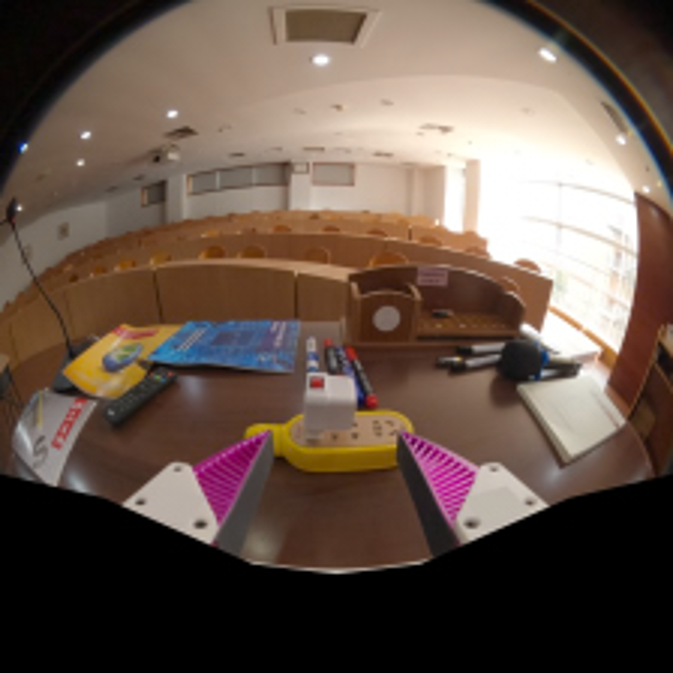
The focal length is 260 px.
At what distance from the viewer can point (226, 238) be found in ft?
10.25

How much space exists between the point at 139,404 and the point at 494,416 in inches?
20.11

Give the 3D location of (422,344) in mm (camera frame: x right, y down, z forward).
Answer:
(164, 16, 489)

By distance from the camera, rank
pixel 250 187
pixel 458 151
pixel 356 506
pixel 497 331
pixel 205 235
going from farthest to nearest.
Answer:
1. pixel 250 187
2. pixel 458 151
3. pixel 205 235
4. pixel 497 331
5. pixel 356 506

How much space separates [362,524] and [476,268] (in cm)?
240.9

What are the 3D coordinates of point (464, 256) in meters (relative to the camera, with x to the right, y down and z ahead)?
(1.162, -0.718, 2.130)

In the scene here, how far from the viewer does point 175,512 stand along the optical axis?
61mm

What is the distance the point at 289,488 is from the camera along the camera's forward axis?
229 millimetres

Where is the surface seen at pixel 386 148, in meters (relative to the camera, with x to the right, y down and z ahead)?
(0.970, -3.689, 4.159)

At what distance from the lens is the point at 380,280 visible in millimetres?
543

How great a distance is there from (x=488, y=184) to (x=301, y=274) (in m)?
4.94

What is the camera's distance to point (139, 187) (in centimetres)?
486.8

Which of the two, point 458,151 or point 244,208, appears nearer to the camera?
point 458,151

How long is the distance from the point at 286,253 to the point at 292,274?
56.20 inches

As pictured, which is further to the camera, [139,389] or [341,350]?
[341,350]

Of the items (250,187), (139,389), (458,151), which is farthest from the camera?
(250,187)

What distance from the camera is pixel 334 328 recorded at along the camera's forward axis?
56.6 centimetres

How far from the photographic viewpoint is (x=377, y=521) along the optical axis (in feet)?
0.64

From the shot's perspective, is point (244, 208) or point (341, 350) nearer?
point (341, 350)

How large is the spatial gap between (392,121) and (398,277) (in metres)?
3.43

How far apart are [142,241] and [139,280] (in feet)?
8.42

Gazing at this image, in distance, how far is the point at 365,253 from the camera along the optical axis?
2685 millimetres

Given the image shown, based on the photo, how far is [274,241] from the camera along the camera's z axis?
3022 mm
